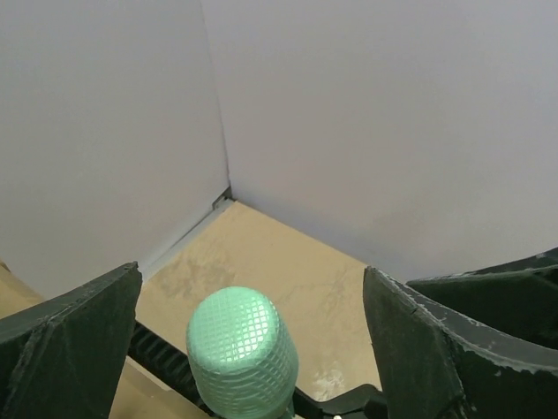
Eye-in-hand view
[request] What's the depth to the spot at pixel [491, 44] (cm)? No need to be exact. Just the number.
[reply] 41
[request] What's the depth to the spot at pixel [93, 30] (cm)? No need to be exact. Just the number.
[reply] 46
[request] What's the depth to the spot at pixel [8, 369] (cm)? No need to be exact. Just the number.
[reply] 7
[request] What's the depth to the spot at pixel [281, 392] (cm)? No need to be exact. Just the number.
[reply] 15
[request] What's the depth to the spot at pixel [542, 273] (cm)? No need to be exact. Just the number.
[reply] 19
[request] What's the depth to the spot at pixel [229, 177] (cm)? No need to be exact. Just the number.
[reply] 84
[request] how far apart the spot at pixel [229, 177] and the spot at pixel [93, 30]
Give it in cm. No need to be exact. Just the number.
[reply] 42
